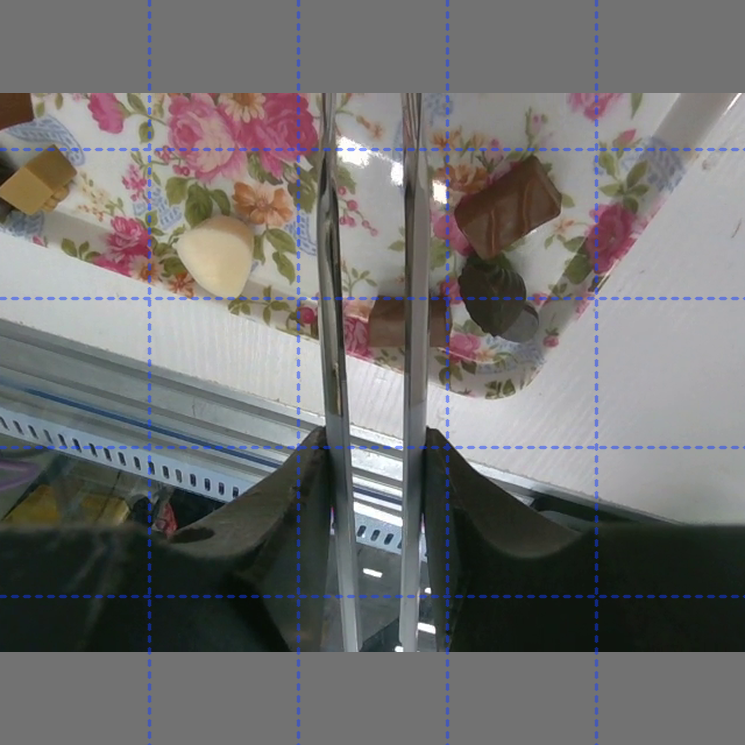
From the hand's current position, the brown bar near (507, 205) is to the right.
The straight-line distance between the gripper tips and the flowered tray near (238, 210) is 123 millimetres.
